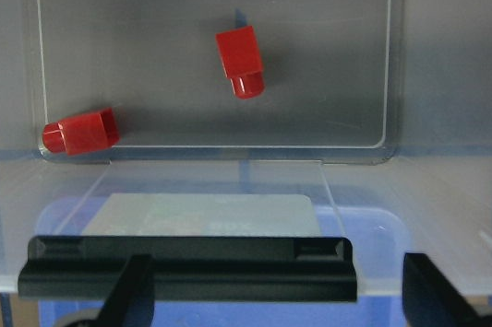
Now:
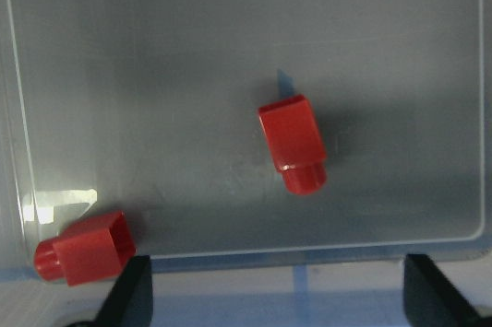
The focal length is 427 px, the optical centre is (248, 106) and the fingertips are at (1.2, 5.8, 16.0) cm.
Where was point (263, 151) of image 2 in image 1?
[220, 69]
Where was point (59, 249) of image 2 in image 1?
[62, 126]
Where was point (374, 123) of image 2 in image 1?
[306, 54]
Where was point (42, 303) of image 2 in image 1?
[46, 173]
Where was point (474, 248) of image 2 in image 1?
[377, 155]
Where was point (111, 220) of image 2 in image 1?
[102, 111]
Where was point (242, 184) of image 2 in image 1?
[202, 93]
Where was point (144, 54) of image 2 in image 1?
out of view
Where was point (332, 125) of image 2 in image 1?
[276, 55]
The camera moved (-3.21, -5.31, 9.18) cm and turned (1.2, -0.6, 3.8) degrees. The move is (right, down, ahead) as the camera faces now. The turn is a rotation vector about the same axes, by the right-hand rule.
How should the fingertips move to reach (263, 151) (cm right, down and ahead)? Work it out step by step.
Match in image 1: (220, 69)
Lens distortion: small
Corrected for the turn = (220, 69) rotated by (-1.2, 0.6, -3.8) degrees = (222, 80)
Disparity in y = 80 - 151 = -71 px
Pixels from centre = 80 - 106 = -26 px
Depth = (focal length * move down - pixels from centre * move ahead) / disparity = (427 * (-5.31) - (-26) * 9.18) / (-71) = (-2267.37 - (-238.68)) / (-71) = -2028.69 / (-71) = 28.6 cm
Right of the camera = (x - centre x) * depth / focal length = (263 - 248) * 28.6 / 427 = 1.0 cm
Down from the camera = (y - centre y) * depth / focal length = (151 - 106) * 28.6 / 427 = 3.0 cm
From the fingertips = (right, down, depth) - fingertips = (1.0, 3.0, 28.6) - (1.2, 5.8, 16.0) = (-0.2, -2.8, 12.6) cm
If I closed now, would that point be between the fingertips? no
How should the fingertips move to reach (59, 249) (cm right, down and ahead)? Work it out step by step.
Match in image 1: (62, 126)
Lens distortion: small
Corrected for the turn = (62, 126) rotated by (-1.2, 0.6, -3.8) degrees = (69, 147)
Disparity in y = 147 - 249 = -102 px
Pixels from centre = 147 - 106 = 41 px
Depth = (focal length * move down - pixels from centre * move ahead) / disparity = (427 * (-5.31) - 41 * 9.18) / (-102) = (-2267.37 - 376.38) / (-102) = -2643.75 / (-102) = 25.9 cm
Right of the camera = (x - centre x) * depth / focal length = (59 - 248) * 25.9 / 427 = -11.5 cm
Down from the camera = (y - centre y) * depth / focal length = (249 - 106) * 25.9 / 427 = 8.7 cm
From the fingertips = (right, down, depth) - fingertips = (-11.5, 8.7, 25.9) - (1.2, 5.8, 16.0) = (-12.7, 2.9, 9.9) cm
If I closed now, would that point be between the fingertips? no
